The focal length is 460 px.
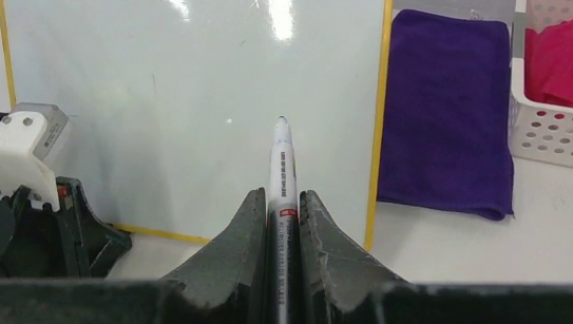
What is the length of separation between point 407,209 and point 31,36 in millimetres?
376

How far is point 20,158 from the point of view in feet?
0.987

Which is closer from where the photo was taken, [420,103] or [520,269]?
[520,269]

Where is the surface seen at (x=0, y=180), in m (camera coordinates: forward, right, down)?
(0.317, -0.199, 0.013)

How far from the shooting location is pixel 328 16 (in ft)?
1.092

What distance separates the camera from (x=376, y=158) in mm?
351

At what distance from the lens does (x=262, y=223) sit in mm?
115

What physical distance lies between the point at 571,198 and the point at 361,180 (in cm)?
22.4

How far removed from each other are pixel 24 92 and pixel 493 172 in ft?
1.464

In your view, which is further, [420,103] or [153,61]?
[420,103]

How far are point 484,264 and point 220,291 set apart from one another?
38.4cm

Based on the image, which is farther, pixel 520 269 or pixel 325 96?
pixel 520 269

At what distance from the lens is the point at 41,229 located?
32.9 centimetres

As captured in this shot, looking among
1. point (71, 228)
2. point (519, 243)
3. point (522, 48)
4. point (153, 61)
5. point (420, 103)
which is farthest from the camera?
point (420, 103)

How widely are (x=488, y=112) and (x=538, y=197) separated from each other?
0.107 meters

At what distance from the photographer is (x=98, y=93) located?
399 millimetres

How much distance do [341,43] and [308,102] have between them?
5.2 centimetres

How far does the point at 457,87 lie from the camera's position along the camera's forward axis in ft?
1.705

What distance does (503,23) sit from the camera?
1.886 ft

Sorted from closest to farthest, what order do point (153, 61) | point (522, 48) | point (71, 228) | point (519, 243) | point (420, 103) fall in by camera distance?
1. point (71, 228)
2. point (153, 61)
3. point (519, 243)
4. point (522, 48)
5. point (420, 103)

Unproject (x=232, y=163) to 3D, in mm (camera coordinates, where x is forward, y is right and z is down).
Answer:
(388, -46, 1)

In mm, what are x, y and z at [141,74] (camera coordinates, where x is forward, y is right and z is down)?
(384, -122, -74)

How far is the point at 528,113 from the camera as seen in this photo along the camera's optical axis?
412 millimetres
